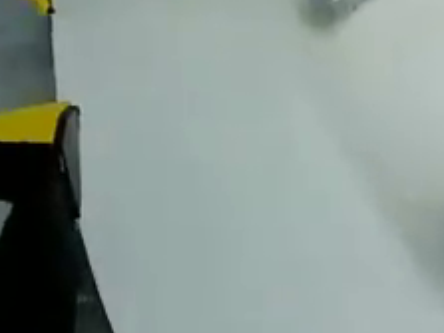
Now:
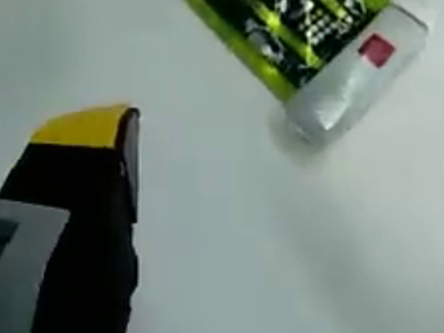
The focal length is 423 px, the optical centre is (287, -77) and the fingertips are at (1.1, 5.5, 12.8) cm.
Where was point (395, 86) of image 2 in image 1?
out of view
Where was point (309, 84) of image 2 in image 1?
out of view
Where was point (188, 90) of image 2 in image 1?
out of view
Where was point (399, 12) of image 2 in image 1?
out of view
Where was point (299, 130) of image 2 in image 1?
[317, 5]
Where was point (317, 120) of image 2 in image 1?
out of view
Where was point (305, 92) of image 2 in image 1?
out of view
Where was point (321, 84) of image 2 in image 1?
out of view
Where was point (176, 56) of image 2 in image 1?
out of view
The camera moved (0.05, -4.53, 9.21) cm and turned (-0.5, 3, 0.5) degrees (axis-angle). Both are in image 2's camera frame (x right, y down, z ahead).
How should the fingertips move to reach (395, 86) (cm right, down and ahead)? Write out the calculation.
In image 1: out of view, so can't triangulate
Depth ≈ 21.4 cm
Right of the camera ≈ 5.9 cm
Down from the camera ≈ 8.9 cm
Offset = (right, down, depth) - fingertips = (5.9, 8.9, 21.4) - (1.1, 5.5, 12.8) = (4.8, 3.4, 8.6) cm
If I closed now, would that point be between the fingertips? no
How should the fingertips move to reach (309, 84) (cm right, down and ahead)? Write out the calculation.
In image 1: out of view, so can't triangulate
Depth ≈ 18.9 cm
Right of the camera ≈ 1.0 cm
Down from the camera ≈ 7.6 cm
Offset = (right, down, depth) - fingertips = (1.0, 7.6, 18.9) - (1.1, 5.5, 12.8) = (-0.1, 2.1, 6.1) cm
If I closed now, would that point be between the fingertips? no
